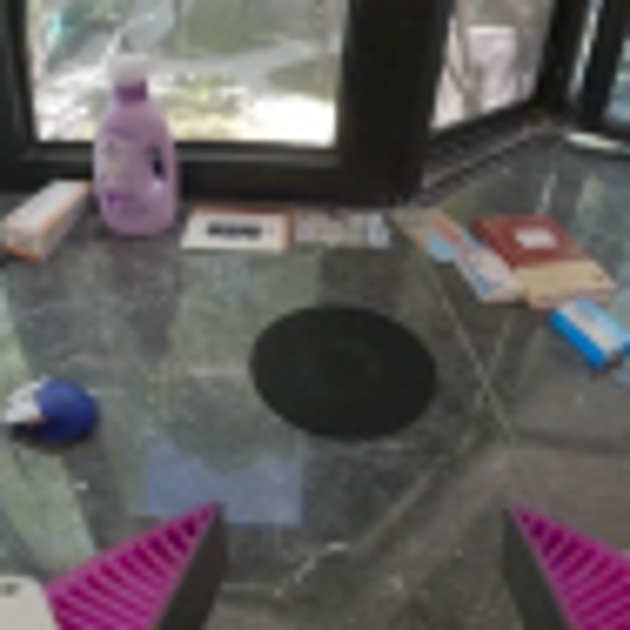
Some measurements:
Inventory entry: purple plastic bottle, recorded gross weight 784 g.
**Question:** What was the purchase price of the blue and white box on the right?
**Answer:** The photo cannot show that.

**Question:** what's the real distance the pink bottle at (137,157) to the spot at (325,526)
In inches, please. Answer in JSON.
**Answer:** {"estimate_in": 22.2}

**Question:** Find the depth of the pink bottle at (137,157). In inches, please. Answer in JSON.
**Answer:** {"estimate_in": 31.2}

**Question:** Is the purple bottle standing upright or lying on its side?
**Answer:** Standing upright.

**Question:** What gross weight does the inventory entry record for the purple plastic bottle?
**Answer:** The recorded gross weight is 784 g.

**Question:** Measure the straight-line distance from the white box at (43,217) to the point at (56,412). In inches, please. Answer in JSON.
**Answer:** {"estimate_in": 14.6}

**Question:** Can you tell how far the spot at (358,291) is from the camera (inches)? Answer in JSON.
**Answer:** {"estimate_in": 31.7}

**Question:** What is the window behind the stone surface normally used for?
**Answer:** It is normally used to let in daylight and provide a view of the outside.

